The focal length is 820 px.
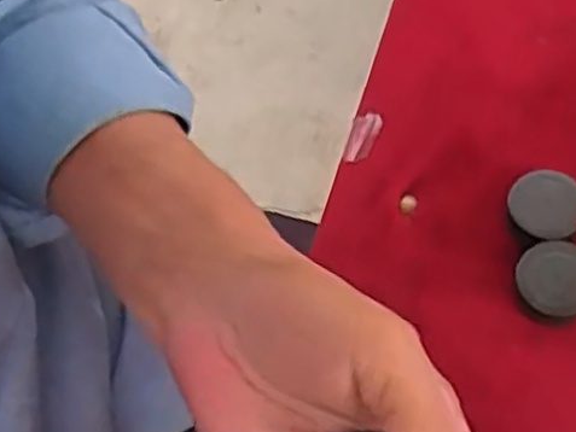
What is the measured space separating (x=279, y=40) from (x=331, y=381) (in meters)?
1.145

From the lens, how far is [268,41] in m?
1.361

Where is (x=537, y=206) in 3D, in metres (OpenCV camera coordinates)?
(0.106, -0.004, 0.341)

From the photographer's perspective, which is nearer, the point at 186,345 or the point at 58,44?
the point at 186,345

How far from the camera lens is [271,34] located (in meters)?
1.358

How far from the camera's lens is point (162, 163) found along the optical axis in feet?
1.051

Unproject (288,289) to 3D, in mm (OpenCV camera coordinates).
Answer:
(0, 24, 267)

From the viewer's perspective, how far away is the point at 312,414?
27.5 centimetres

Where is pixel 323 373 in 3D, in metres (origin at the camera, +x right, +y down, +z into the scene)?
(0.011, 0.049, 0.252)

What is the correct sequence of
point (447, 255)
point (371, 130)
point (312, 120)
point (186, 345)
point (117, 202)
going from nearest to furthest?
point (186, 345), point (117, 202), point (447, 255), point (371, 130), point (312, 120)

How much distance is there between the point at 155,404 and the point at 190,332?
231 millimetres

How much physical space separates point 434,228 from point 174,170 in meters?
0.118

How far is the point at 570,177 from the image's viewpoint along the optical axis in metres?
0.346

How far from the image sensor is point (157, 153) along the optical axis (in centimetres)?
32.4

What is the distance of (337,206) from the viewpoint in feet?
1.225

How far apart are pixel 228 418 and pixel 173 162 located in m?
0.102

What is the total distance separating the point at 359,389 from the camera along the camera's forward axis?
250 millimetres

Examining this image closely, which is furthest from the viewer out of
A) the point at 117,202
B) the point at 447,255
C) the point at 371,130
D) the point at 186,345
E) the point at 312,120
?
the point at 312,120

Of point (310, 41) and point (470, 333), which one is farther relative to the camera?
point (310, 41)

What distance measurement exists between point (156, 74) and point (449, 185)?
13.9cm

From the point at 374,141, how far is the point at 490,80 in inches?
2.61

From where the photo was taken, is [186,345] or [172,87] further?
[172,87]

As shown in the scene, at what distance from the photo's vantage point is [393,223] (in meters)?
0.367
